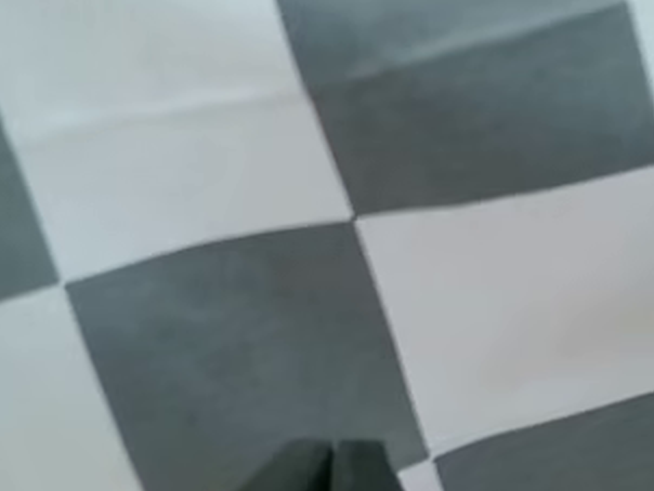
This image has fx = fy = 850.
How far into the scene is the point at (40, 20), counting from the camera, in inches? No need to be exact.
Somewhere near 16 inches.
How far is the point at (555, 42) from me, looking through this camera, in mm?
Looks like 387 millimetres.
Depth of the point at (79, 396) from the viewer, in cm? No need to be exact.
46 centimetres from the camera.
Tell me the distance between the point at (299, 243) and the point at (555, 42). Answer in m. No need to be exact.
It's about 0.16 metres.
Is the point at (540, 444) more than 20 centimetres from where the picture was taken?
Yes.
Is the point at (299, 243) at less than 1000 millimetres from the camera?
Yes.
